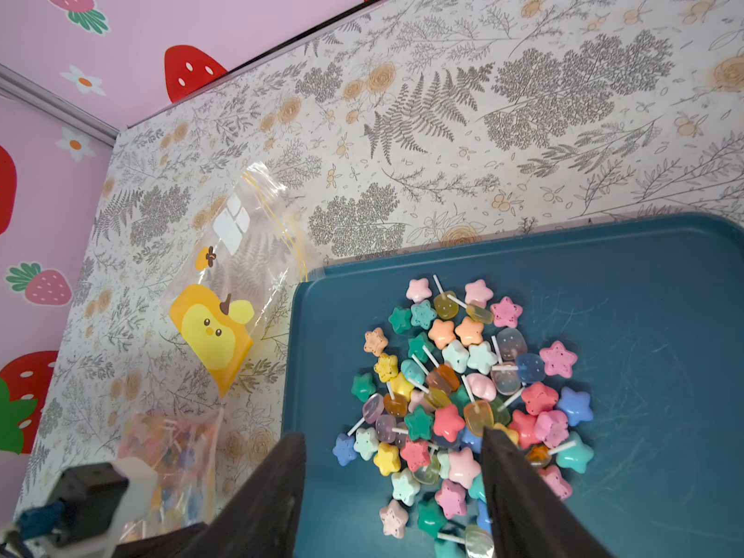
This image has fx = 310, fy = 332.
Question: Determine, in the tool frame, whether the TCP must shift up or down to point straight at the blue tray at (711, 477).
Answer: down

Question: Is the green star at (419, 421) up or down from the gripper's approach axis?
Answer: down

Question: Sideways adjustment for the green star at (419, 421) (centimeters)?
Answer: right by 2.1 centimeters

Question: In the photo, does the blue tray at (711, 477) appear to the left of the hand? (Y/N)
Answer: N

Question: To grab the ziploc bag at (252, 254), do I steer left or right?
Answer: left

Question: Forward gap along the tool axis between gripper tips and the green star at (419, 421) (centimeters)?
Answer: 10.9 centimeters

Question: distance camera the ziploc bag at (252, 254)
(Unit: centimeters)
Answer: 41.5 centimeters

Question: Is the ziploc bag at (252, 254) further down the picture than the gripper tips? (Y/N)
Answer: N

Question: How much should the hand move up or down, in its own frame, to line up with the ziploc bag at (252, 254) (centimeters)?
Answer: down by 7.7 centimeters

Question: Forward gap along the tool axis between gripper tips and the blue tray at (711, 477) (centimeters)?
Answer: 5.5 centimeters

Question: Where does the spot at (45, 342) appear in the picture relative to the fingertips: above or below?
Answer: above

